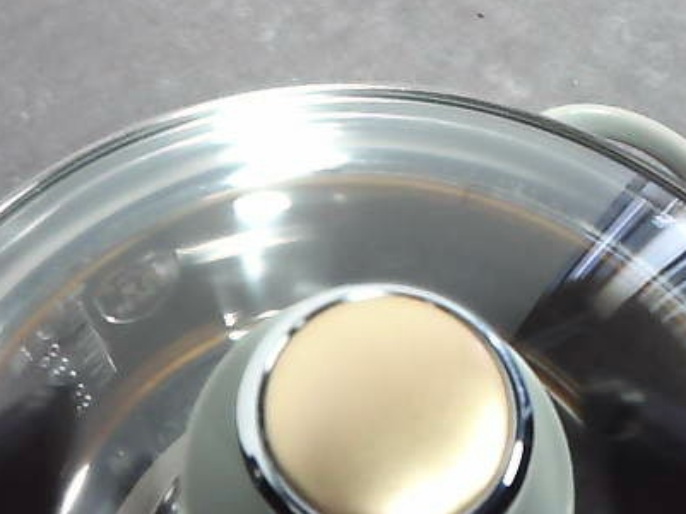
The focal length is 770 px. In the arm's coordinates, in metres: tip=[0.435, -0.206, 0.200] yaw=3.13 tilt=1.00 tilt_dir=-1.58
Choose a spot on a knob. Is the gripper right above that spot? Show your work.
Knob: pixel (385, 430)
Where the gripper would land: (332, 399)
Gap right in the image: about 0.008 m
Gap up in the image: about -0.011 m
Image right, in the arm's axes = (cos(yaw), sin(yaw)) = (cos(3.13), sin(3.13)) = (-1.000, 0.012)
Image up, in the arm's axes = (-sin(yaw), cos(yaw)) = (-0.012, -1.000)
Move = gap right * image right + gap up * image up = 0.008 * (-1.000, 0.012) + (-0.011) * (-0.012, -1.000) = (-0.008, 0.011) m
Target = tip + move = (0.435, -0.206) + (-0.008, 0.011) = (0.427, -0.195) m
Length of the move = sqrt((-0.008)^2 + 0.011^2) = 0.014 m
Lined up (within 0.02 m)? 0.014 < 0.02, so yes
